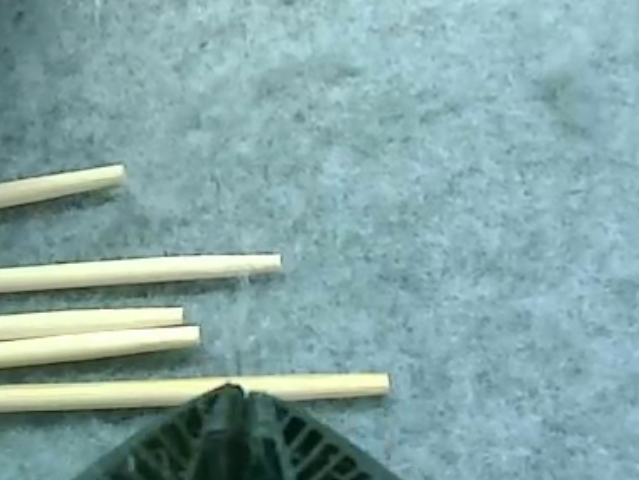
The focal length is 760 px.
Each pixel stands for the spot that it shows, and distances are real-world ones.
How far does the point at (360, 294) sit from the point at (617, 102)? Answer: 82 millimetres
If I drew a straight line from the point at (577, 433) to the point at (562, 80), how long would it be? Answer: 88 millimetres
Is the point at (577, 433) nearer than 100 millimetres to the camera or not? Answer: no
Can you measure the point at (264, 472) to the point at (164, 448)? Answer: 15 millimetres
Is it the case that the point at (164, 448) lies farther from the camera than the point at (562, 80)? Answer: no
